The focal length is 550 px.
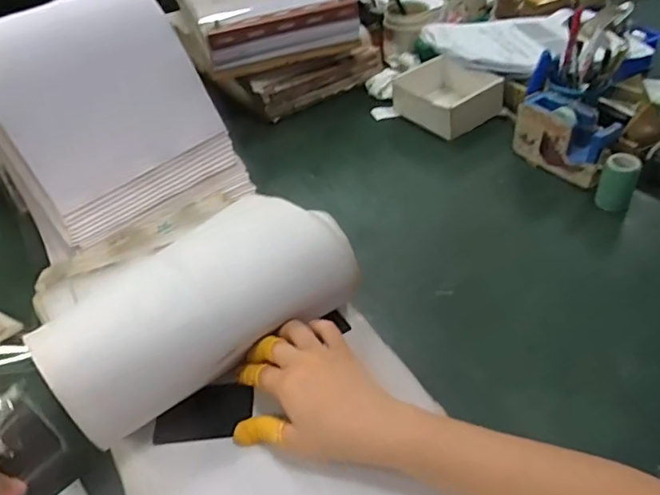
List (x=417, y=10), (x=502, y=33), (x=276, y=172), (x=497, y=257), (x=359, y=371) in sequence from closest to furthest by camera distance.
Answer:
(x=359, y=371) < (x=497, y=257) < (x=276, y=172) < (x=502, y=33) < (x=417, y=10)

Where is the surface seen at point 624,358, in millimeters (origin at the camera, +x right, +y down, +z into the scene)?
(292, 111, 545)

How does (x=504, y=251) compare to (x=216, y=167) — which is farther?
(x=216, y=167)

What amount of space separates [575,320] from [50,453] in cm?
52.4

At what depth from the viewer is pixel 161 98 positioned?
0.75m

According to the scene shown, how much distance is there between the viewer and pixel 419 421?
1.360 feet

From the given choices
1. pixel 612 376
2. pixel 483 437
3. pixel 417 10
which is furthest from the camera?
pixel 417 10

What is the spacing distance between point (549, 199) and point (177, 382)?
0.52 metres

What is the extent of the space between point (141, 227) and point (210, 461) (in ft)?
1.15

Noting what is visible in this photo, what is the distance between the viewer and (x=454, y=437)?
1.333 feet

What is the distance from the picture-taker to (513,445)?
0.40 metres

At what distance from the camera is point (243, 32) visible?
0.85 meters

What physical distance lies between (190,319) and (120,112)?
1.376 ft

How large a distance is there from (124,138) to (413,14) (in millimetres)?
616

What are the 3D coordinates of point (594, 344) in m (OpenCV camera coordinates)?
(0.268, 0.098, 0.555)

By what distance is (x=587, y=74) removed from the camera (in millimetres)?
789

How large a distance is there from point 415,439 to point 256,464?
0.13 m

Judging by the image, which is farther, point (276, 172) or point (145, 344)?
point (276, 172)

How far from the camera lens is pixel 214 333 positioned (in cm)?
45.3

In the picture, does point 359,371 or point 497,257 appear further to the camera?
point 497,257

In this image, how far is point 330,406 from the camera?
42.7 cm

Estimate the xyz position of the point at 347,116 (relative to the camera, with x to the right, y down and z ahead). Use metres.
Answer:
(0.030, -0.223, 0.931)

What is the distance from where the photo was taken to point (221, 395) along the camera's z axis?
48.6cm
